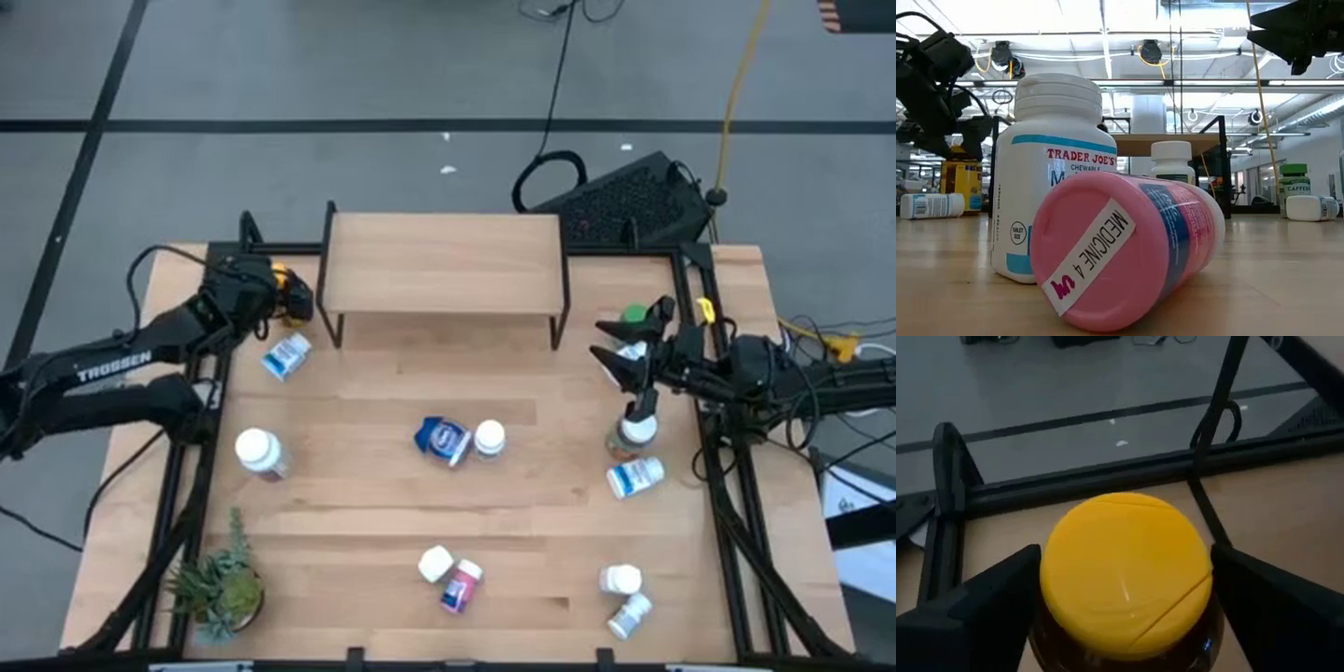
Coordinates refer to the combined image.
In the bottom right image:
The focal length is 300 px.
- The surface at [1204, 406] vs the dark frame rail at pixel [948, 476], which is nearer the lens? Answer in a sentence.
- The nearer to the camera, of the surface at [1204, 406] and the dark frame rail at pixel [948, 476], is the dark frame rail at pixel [948, 476].
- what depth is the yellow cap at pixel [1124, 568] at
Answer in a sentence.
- In camera coordinates, the yellow cap at pixel [1124, 568] has a depth of 8.4 centimetres.
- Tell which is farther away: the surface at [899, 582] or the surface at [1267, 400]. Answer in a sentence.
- Seen from the camera, of the surface at [899, 582] and the surface at [1267, 400] the further one is the surface at [1267, 400].
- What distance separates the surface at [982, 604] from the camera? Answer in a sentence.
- Looking through the camera, the surface at [982, 604] is about 6.3 centimetres away.
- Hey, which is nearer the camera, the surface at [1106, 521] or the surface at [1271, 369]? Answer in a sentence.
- Comparing the surface at [1106, 521] and the surface at [1271, 369], the smaller distance from the camera belongs to the surface at [1106, 521].
